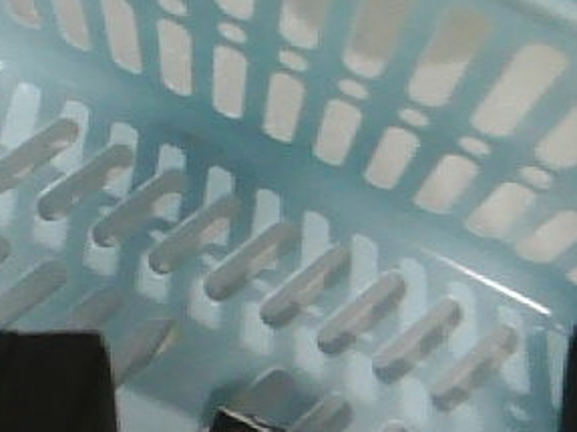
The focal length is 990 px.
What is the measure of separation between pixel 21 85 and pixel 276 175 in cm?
9.8

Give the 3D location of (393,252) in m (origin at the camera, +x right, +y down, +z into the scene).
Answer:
(0.037, 0.013, 0.354)

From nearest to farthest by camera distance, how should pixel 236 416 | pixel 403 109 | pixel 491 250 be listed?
pixel 403 109, pixel 236 416, pixel 491 250

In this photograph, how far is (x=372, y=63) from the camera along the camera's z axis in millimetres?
259

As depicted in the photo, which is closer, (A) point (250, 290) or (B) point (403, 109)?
(B) point (403, 109)

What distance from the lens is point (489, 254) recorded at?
0.345 m

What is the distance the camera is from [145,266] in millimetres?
348

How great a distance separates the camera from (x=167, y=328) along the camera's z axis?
0.344 meters

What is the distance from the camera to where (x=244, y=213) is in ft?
1.162

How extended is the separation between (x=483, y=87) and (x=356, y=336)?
133 mm

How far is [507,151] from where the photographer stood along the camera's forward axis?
26.8cm

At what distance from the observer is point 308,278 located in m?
0.351

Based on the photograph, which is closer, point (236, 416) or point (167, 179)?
point (236, 416)

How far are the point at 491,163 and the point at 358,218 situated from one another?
8.2cm

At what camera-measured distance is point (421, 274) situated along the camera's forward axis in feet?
1.161

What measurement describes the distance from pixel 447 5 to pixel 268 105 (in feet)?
0.351

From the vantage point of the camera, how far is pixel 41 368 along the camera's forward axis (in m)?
0.106

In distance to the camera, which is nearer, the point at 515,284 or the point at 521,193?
the point at 521,193

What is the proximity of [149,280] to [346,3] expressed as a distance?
14.9 cm

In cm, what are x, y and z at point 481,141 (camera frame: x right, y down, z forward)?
(5.3, -2.0, 26.9)

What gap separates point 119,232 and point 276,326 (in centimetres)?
6.4

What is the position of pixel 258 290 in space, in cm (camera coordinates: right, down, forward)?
(-1.0, 2.6, 34.9)

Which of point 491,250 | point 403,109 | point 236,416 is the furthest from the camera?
point 491,250
